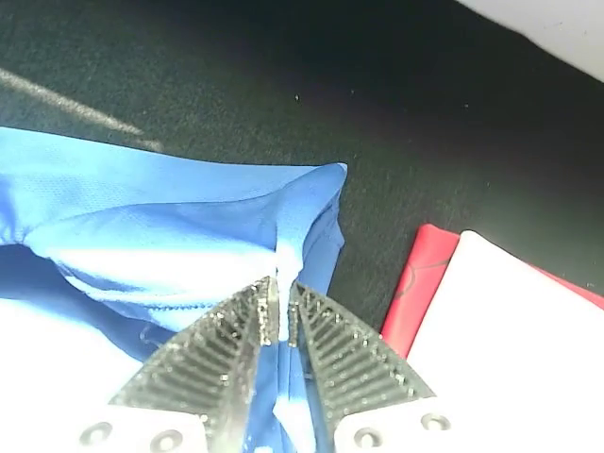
The estimated depth of the red cloth at <425, 274> from the camera is 26.3 cm.
The nearer to the camera, of the spot at pixel <542, 29> and the spot at pixel <417, 361>, is the spot at pixel <417, 361>.
Along the camera's viewing axis, the spot at pixel <311, 140> is 27.3 cm out.
Comparing the spot at pixel <570, 211> and the spot at pixel <169, 367>, the smaller distance from the camera belongs to the spot at pixel <169, 367>.
The spot at pixel <176, 22> appears at a camera distance of 26.6 cm.
Along the camera's viewing axis, the spot at pixel <196, 95> is 26.3 cm out.
The actual distance between the red cloth at <425, 274> and the spot at pixel <417, 361> is close to 5.2 cm.
